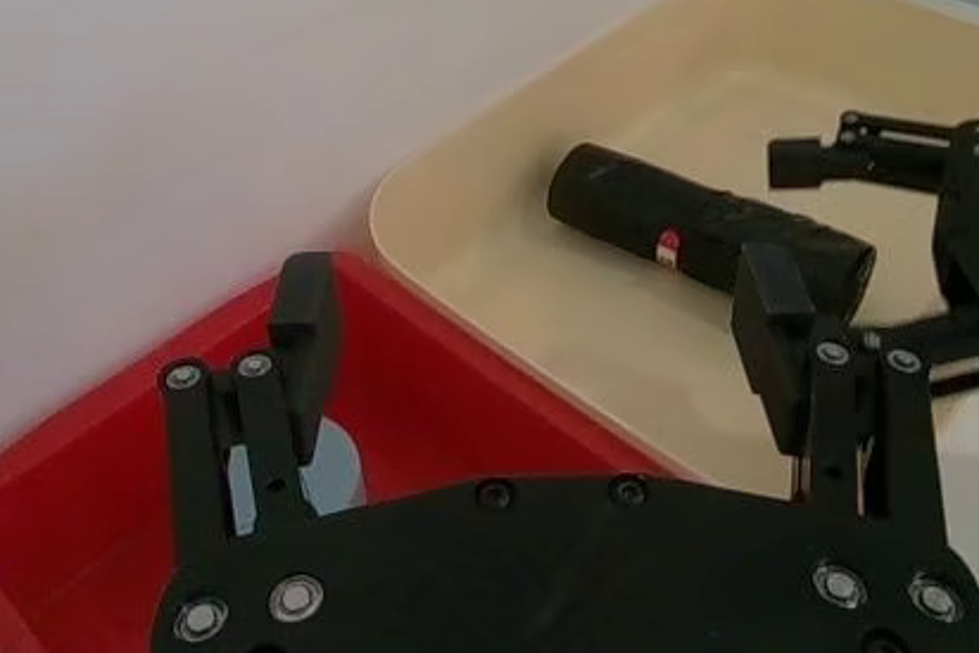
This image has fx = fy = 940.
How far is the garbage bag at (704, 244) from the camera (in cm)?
50.5
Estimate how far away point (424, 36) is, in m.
0.43
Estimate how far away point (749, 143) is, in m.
0.61
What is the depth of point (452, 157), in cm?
47.3
